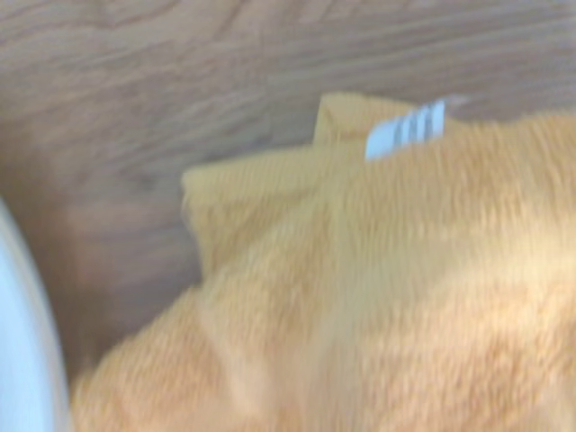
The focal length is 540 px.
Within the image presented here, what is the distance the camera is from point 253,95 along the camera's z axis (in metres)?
0.187

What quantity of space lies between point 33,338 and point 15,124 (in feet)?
0.245

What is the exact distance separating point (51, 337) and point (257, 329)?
6.8 cm

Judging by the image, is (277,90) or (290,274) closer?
(290,274)

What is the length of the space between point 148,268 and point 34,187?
0.048 meters

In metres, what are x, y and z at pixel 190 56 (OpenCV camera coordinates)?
(-0.036, -0.056, 0.187)

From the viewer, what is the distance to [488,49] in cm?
18.6

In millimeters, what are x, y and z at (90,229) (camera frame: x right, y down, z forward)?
(-71, 4, 189)

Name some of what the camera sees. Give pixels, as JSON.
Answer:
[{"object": "small white striped tag", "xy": [405, 130]}]

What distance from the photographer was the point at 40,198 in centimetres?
18.9

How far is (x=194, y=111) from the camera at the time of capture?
18.7 cm

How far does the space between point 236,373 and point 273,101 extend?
0.091m

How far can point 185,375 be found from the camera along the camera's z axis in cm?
15.9

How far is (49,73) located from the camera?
18.8cm

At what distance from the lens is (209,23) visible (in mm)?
186

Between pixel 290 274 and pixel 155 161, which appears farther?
pixel 155 161

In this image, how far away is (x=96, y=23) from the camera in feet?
0.614
